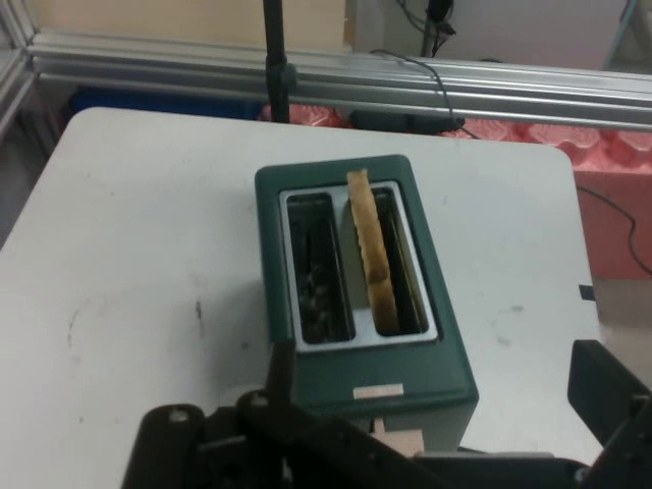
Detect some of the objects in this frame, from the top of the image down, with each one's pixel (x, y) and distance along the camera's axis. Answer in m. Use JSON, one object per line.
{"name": "black metal pole", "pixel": [276, 62], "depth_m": 0.794}
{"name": "aluminum rail", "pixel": [16, 82], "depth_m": 0.875}
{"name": "aluminum rail", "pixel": [599, 99], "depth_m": 0.909}
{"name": "pink egg-crate foam", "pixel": [617, 165], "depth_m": 1.053}
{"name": "bread slice", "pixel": [374, 257], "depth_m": 0.381}

